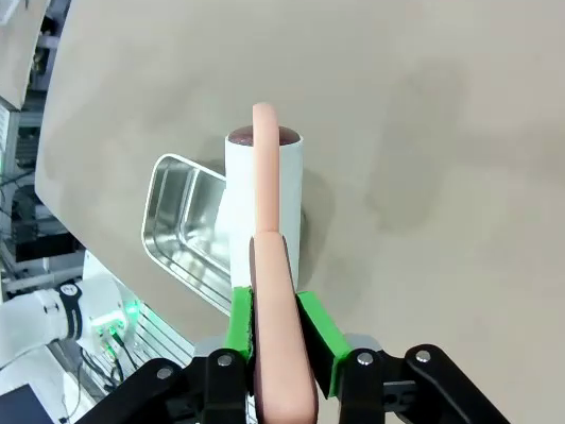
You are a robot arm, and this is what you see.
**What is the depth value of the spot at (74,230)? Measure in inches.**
Looks like 25.3 inches.

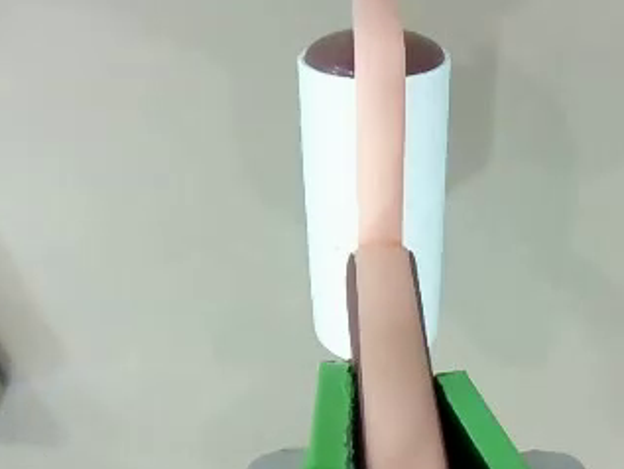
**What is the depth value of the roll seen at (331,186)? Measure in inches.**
Looks like 7.6 inches.

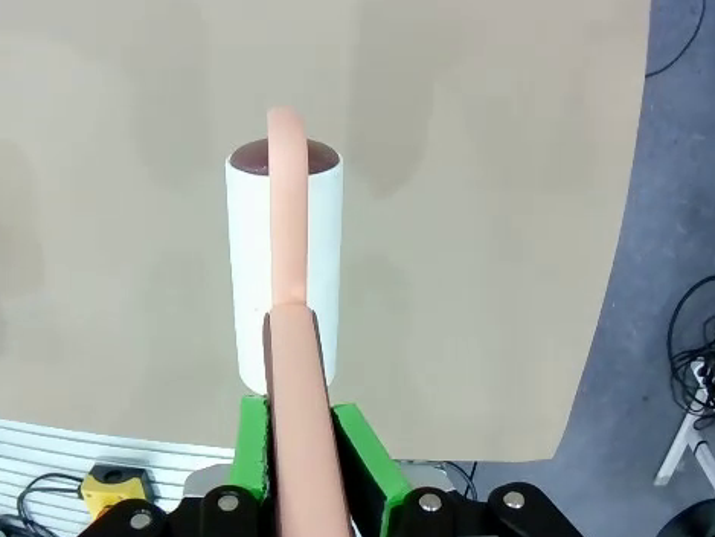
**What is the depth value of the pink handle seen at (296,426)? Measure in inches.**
Looks like 5.2 inches.

